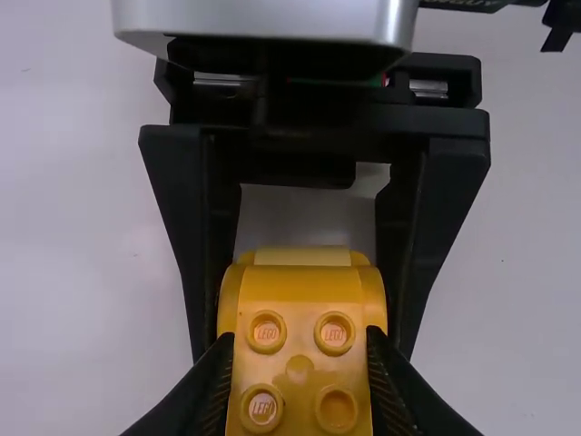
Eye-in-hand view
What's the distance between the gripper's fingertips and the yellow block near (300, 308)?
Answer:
I estimate 15 millimetres.
